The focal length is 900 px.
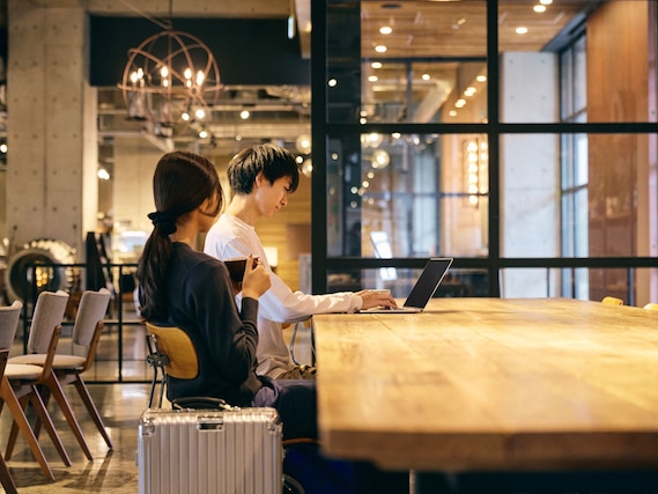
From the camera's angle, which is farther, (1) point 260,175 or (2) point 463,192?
(2) point 463,192

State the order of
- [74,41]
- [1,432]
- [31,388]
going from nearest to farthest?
[31,388] → [1,432] → [74,41]

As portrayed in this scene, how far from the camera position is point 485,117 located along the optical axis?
592 cm

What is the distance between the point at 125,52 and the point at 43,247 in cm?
292

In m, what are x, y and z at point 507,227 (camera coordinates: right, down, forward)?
(1.18, -0.13, 5.95)

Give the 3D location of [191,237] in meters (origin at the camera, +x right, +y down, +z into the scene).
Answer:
(-0.41, -0.03, 2.65)

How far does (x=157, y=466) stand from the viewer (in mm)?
2062

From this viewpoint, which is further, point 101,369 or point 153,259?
point 101,369

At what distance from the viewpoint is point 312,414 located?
2500 millimetres

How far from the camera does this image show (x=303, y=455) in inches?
98.7

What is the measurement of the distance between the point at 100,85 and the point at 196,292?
10834 mm

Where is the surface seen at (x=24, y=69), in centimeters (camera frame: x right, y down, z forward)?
(-423, -246, 1244)

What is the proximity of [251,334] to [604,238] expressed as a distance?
402 cm

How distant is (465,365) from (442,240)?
431cm

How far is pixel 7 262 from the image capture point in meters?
12.0

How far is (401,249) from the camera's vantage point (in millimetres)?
5882

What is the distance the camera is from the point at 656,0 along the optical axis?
6.02 metres

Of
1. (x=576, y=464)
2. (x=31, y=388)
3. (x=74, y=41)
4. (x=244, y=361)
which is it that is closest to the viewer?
(x=576, y=464)

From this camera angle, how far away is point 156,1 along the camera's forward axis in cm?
1196

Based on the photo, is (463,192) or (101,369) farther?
(101,369)

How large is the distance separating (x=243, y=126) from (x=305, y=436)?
17702 mm

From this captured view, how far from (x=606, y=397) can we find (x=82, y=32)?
11947 millimetres

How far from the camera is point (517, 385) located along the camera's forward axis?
136cm
